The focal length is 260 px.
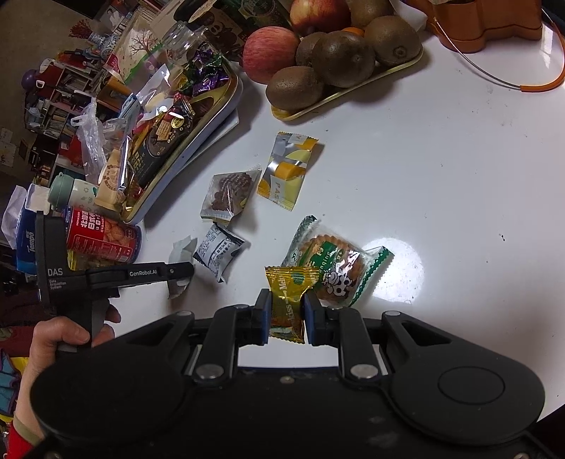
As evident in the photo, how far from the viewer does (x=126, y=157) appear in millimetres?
374

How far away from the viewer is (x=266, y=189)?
0.276 m

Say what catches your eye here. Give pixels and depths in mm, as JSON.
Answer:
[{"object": "gold candy", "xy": [288, 299], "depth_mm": 143}]

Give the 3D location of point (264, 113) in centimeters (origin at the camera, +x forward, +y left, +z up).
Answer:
(31.9, 3.2, 15.4)

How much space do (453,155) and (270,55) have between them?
21.6 centimetres

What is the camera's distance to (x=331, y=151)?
248 millimetres

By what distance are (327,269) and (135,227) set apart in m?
0.407

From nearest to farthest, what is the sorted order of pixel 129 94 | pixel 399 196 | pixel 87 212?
pixel 399 196
pixel 87 212
pixel 129 94

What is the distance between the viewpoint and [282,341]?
22.9 centimetres

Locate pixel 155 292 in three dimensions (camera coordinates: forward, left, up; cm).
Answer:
(36.8, 21.0, -9.5)

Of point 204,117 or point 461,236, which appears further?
point 204,117

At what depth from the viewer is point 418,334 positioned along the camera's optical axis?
75 mm

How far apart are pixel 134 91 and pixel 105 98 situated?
1.527m

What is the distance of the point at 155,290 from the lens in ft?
1.207

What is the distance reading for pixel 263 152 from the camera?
0.984 ft

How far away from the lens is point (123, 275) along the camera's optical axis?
0.206 m

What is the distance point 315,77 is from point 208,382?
0.266 meters

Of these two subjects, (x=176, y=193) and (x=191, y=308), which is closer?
(x=191, y=308)
